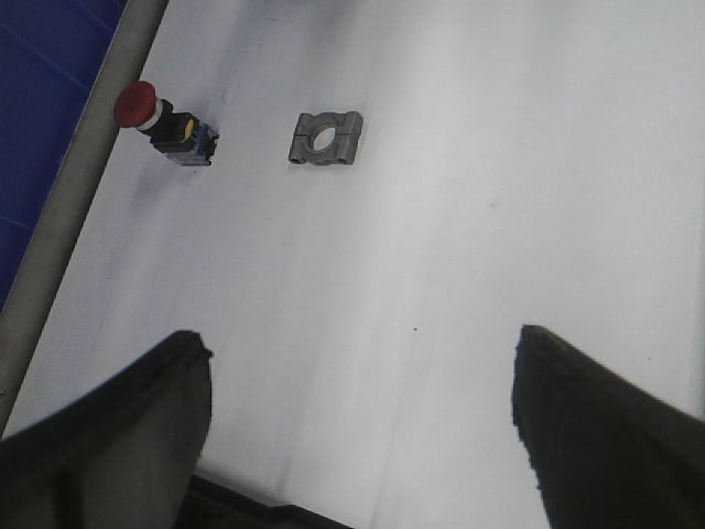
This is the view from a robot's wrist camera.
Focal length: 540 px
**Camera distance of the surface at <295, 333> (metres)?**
Maybe 0.36 metres.

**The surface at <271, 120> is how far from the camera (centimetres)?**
The surface at <271, 120> sits about 44 centimetres away.

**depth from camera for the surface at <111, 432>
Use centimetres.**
Somewhere near 8 centimetres.

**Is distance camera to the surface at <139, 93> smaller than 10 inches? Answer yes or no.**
No.

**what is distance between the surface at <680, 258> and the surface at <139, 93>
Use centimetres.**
Roughly 37 centimetres.

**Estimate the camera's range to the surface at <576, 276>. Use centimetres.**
The surface at <576, 276> sits about 29 centimetres away.

